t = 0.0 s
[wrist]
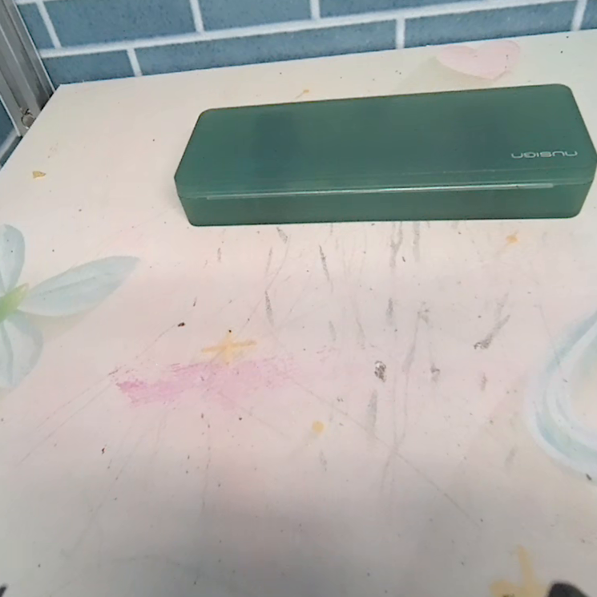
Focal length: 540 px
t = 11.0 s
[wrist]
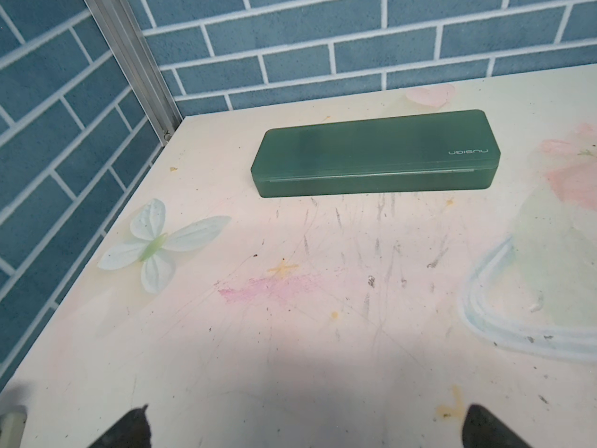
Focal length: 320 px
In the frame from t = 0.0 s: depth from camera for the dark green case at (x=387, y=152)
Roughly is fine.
Approximately 266 millimetres.
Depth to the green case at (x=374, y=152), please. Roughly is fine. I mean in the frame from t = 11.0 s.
Approximately 266 millimetres.
